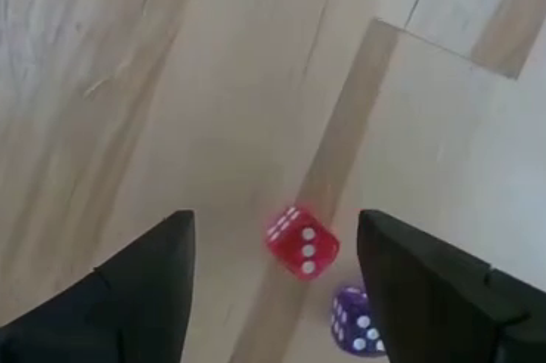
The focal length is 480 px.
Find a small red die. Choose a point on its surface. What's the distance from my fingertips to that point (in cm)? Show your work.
Where the fingertips would meet: pixel (283, 231), depth: about 11.0 cm
Small red die: pixel (303, 244), depth: about 12.4 cm
Forward = object depth - fingertip depth = 12.4 - 11.0 = 1.4 cm
Right of the fingertips: about 0.6 cm
Down from the fingertips: about 0.6 cm
Straight-line distance = sqrt(forward^2 + right^2 + down^2) = sqrt(1.4^2 + 0.6^2 + 0.6^2) = 1.6 cm
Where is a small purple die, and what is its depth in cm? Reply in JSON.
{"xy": [356, 332], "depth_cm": 12.0}
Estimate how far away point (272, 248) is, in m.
0.125
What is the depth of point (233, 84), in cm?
11.9
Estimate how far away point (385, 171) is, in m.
0.126
